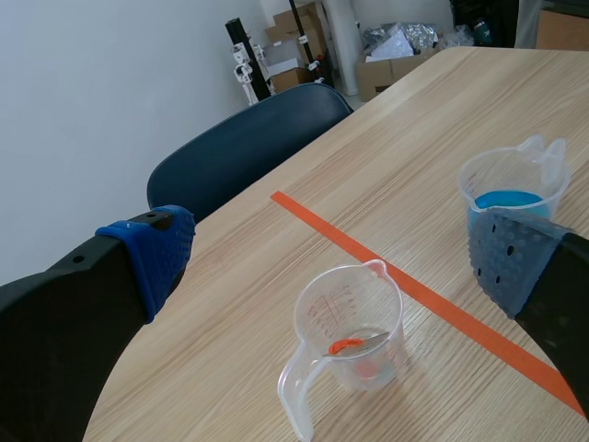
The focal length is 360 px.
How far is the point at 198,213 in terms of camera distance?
2.238 ft

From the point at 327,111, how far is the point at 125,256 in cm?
69.3

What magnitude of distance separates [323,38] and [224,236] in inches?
93.97

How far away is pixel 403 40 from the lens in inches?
86.54

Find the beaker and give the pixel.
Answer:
(350,322)

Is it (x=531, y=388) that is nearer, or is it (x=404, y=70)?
(x=531, y=388)

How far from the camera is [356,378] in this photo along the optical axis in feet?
0.988

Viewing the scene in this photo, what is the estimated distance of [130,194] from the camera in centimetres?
118.1

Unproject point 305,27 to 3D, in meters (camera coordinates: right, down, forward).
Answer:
(0.049, -1.332, 2.388)

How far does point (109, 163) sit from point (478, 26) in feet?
7.121

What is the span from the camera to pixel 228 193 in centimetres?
70.5

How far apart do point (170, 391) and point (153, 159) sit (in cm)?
105.4

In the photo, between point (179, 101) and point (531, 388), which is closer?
point (531, 388)

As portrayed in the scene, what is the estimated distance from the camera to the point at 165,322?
47.8 centimetres

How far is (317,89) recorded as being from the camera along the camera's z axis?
0.724 metres

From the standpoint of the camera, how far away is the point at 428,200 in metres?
0.483

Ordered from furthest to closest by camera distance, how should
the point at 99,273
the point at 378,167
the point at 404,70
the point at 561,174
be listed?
the point at 404,70
the point at 378,167
the point at 561,174
the point at 99,273

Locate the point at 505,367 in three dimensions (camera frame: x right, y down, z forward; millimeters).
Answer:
(179, 121, 308)
